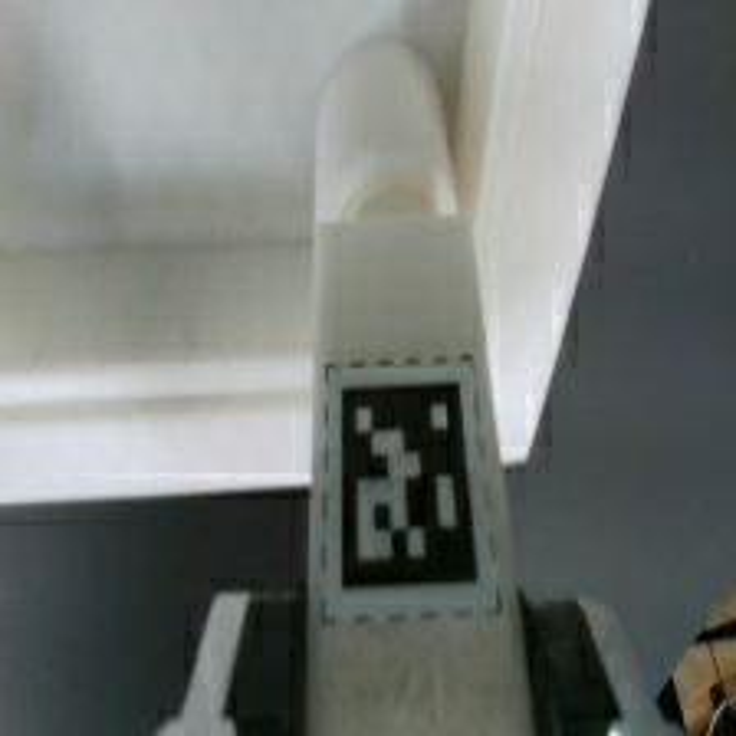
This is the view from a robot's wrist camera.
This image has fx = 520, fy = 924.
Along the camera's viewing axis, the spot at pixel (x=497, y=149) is 0.11 metres out.
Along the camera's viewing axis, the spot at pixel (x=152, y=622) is 0.24 metres out.
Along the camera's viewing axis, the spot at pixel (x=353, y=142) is 0.11 metres out.
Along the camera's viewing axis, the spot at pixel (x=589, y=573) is 0.25 metres out.
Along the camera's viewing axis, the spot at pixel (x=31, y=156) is 0.13 metres out.
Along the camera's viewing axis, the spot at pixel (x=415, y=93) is 0.12 metres out.
